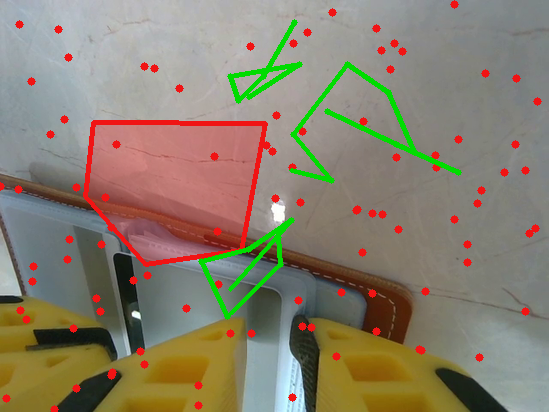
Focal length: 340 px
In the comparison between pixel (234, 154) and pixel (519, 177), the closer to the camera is pixel (519, 177).
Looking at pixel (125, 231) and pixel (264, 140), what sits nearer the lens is pixel (264, 140).
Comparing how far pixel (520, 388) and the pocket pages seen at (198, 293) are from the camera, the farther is the pocket pages seen at (198, 293).
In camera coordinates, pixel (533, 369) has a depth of 0.07 m.
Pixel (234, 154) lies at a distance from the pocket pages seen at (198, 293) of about 0.04 m.
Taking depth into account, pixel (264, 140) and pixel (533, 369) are 0.08 m apart.
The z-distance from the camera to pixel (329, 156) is 0.08 m.
